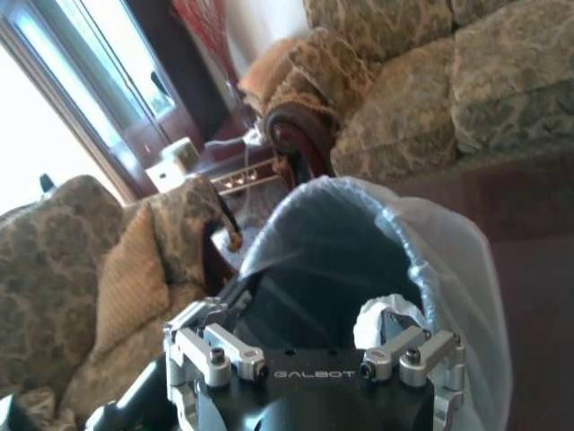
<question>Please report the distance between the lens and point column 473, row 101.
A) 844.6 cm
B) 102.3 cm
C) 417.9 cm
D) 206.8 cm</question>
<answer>B</answer>
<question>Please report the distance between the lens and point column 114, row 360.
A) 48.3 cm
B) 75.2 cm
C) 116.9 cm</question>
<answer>C</answer>
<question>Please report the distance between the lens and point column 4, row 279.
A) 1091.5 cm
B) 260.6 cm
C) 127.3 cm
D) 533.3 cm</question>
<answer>C</answer>
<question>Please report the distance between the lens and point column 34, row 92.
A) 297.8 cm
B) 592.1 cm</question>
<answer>A</answer>
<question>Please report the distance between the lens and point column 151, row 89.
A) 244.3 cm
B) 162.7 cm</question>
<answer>A</answer>
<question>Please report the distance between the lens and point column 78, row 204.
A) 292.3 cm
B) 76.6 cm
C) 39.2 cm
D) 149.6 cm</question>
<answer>D</answer>
